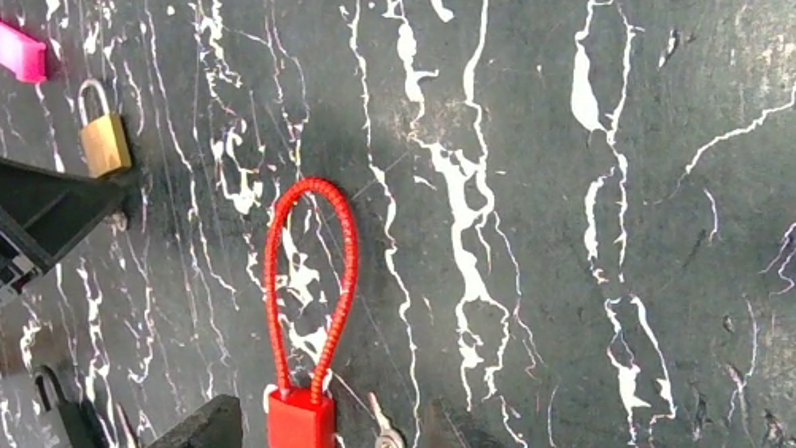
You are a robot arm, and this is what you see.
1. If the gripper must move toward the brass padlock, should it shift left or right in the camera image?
left
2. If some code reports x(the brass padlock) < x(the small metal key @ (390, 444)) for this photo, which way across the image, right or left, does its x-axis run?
right
